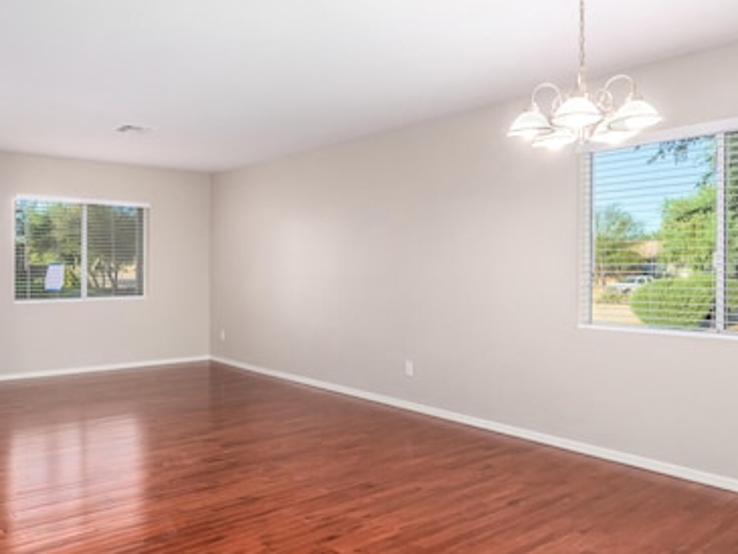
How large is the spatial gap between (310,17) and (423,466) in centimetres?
279

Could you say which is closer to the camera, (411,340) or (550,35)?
(550,35)

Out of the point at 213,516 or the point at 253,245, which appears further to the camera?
the point at 253,245

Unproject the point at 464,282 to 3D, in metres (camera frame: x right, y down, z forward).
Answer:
(0.76, 0.04, 5.09)

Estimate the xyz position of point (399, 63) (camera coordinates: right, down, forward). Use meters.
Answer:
(0.18, -1.35, 3.84)

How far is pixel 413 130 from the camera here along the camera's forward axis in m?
5.51

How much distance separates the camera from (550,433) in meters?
4.55

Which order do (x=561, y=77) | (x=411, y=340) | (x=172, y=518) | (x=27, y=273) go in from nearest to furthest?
(x=172, y=518), (x=561, y=77), (x=411, y=340), (x=27, y=273)

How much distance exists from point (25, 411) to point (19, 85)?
2.76 m

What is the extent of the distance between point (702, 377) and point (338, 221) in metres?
3.54

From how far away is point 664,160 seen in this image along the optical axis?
4.06 m

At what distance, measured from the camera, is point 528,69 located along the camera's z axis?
13.2 feet

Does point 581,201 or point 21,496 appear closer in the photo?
point 21,496

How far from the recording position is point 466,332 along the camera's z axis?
16.7 feet

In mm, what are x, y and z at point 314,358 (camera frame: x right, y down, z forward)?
(-615, 884, 6549)

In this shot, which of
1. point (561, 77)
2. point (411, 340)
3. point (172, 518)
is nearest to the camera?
point (172, 518)

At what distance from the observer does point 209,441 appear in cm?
433

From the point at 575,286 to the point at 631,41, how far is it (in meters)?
1.62

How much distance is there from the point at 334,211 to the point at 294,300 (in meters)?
1.18

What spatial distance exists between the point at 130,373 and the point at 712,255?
232 inches

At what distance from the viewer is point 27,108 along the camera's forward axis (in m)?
4.59

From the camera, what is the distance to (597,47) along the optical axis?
3677 mm

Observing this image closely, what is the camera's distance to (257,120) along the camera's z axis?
520 cm
